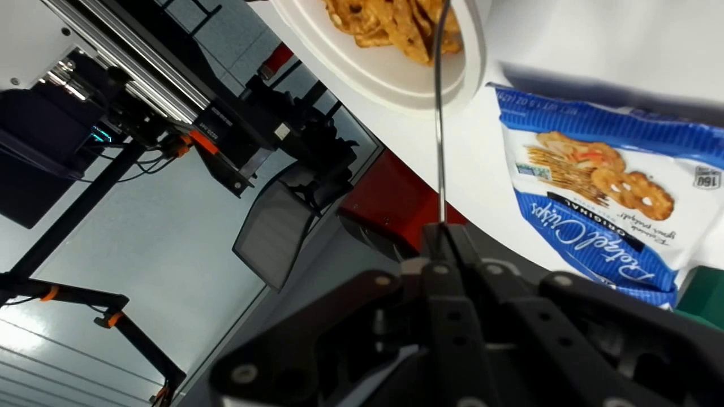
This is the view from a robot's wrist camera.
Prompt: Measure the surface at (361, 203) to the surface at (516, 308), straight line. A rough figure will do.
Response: roughly 217 centimetres

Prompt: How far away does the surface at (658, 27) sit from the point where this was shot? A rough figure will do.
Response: roughly 18 centimetres

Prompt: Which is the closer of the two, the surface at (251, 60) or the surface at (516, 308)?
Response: the surface at (516, 308)

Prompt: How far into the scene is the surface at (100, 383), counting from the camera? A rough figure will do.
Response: roughly 240 centimetres

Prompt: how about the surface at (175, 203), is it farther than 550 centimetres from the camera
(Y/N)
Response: N

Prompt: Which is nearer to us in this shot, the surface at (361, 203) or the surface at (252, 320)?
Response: the surface at (361, 203)

